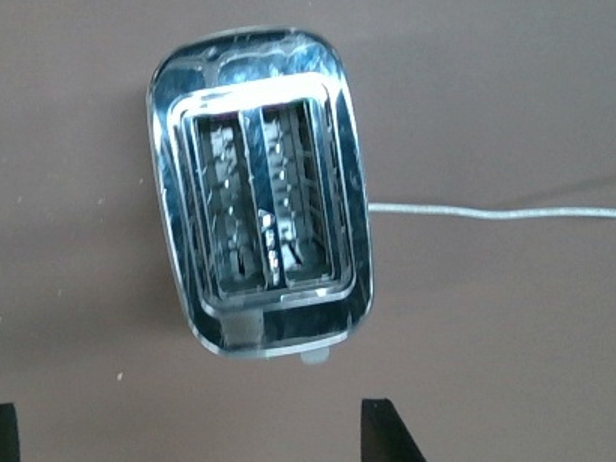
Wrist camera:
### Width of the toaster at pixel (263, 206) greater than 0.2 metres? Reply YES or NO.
NO

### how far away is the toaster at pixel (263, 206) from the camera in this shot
437 millimetres from the camera.

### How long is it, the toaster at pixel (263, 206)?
That's around 250 millimetres.

